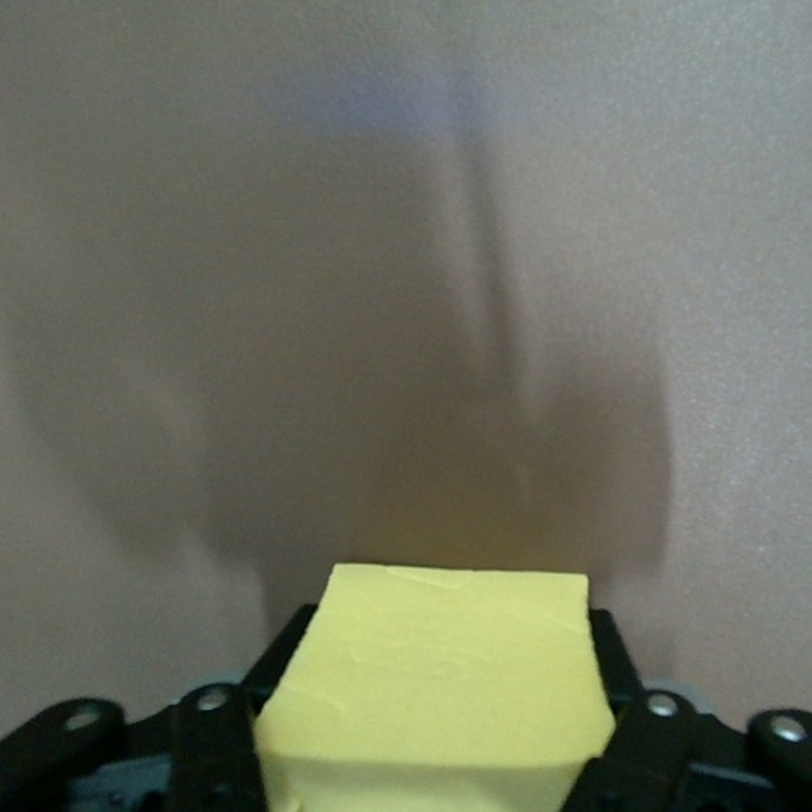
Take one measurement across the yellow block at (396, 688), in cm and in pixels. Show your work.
True span ≈ 5.9 cm
Opposite edges: (278, 688), (601, 688)
Apparent span = 601 − 278 = 323 px
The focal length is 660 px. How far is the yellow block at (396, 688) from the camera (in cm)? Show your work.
Distance = focal length × true span / apparent span = 660 × 5.9 / 323 = 12.1 cm
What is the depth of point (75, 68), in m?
0.132
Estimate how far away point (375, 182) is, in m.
0.135
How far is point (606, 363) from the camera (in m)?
0.142
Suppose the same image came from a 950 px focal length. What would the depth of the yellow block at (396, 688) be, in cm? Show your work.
Distance = focal length × true span / apparent span = 950 × 5.9 / 323 = 17.4 cm
